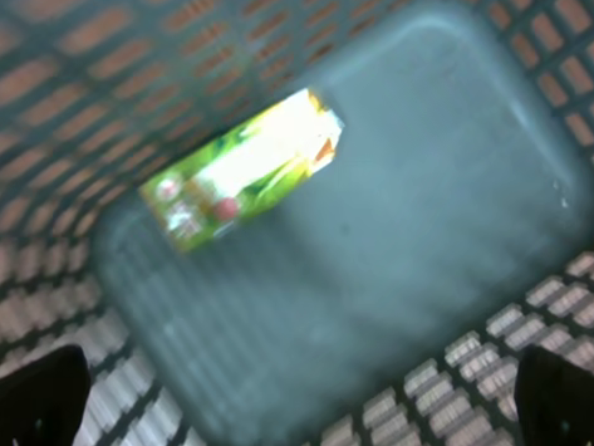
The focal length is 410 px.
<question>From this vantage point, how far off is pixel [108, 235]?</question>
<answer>approx. 0.306 meters</answer>
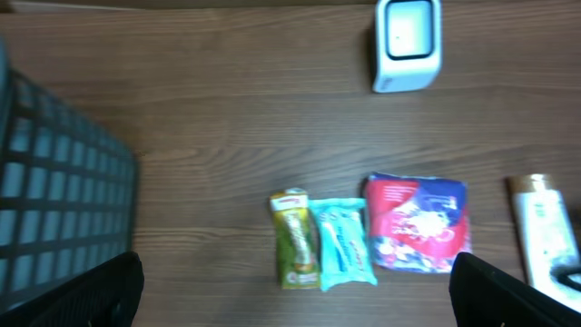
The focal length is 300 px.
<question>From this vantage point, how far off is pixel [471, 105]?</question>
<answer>approx. 0.471 meters</answer>
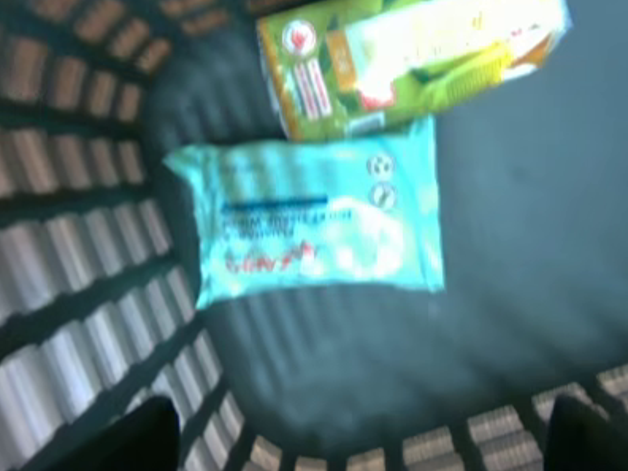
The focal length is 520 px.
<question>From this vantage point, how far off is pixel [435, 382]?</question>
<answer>approx. 0.280 meters</answer>
